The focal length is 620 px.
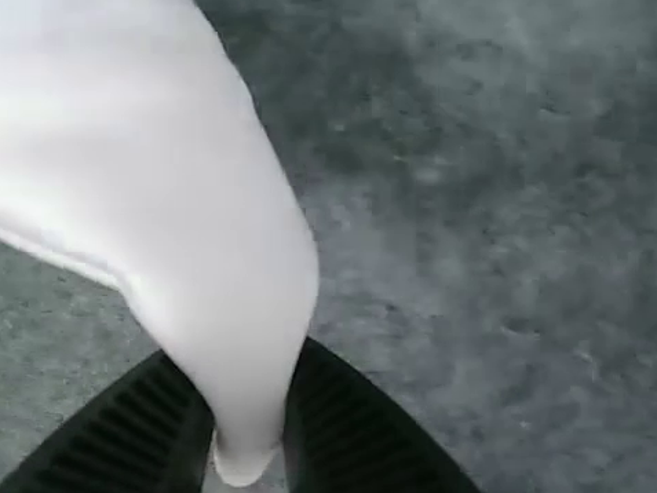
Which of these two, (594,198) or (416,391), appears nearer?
(594,198)

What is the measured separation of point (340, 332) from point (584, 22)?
0.11 meters

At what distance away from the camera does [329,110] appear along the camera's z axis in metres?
0.17

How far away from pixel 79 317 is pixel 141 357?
0.95 inches

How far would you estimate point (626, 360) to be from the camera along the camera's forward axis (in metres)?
0.21

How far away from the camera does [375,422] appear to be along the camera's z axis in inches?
4.00

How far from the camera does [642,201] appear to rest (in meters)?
0.18

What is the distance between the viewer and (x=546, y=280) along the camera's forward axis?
7.72 inches

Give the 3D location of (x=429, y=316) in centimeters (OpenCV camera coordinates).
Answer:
(3.2, 2.2, 20.1)

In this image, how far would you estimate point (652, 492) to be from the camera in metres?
0.24

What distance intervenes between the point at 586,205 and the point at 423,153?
0.05 m

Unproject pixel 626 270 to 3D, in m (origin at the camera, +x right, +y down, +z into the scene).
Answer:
(0.091, 0.007, 0.196)

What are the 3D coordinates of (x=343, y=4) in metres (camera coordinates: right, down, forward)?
(0.004, -0.061, 0.157)

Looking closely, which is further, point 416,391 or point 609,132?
point 416,391

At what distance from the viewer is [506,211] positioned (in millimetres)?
185

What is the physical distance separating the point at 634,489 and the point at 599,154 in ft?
0.44

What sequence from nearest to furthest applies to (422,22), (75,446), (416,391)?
(75,446), (422,22), (416,391)

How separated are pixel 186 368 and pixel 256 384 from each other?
0.01 meters

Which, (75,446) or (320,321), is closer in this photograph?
(75,446)

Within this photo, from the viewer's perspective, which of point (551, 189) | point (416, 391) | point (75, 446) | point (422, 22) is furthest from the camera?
point (416, 391)

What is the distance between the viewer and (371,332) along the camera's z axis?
0.20m

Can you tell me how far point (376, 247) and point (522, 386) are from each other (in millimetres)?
74

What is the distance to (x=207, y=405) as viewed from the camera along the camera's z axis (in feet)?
0.38
